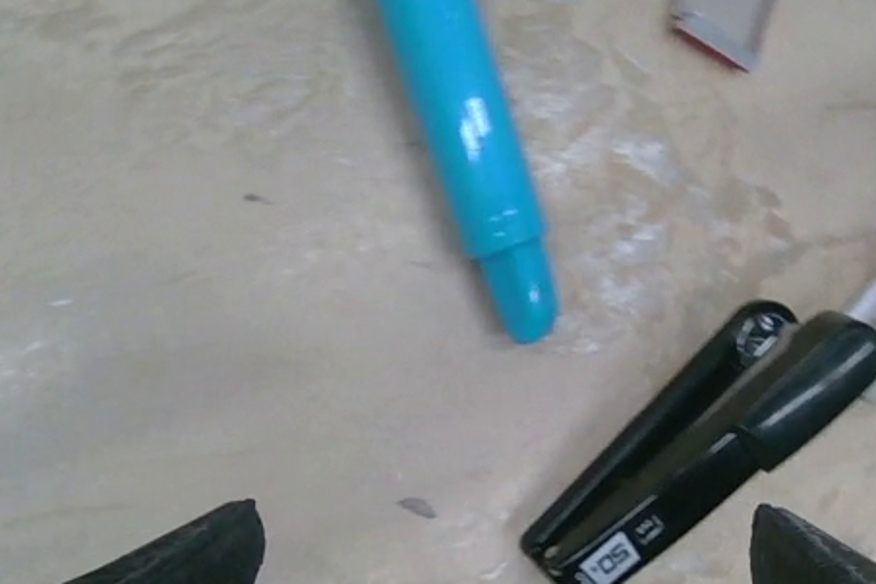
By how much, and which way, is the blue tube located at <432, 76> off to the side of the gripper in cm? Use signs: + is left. 3.1
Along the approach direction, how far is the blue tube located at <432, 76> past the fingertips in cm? 18.0
